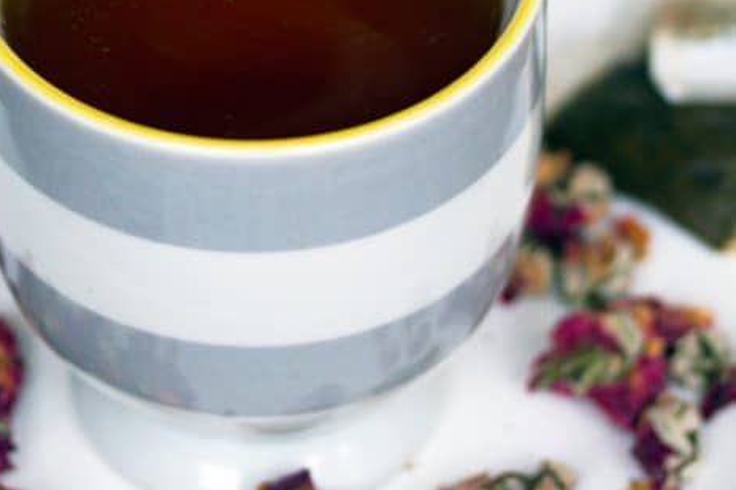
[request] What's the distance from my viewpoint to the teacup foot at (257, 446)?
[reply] 0.495 m
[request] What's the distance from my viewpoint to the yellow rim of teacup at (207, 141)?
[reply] 0.439 m
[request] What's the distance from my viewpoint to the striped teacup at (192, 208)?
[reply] 0.446 m
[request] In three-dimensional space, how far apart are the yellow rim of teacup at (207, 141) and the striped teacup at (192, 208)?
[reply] 0.012 m
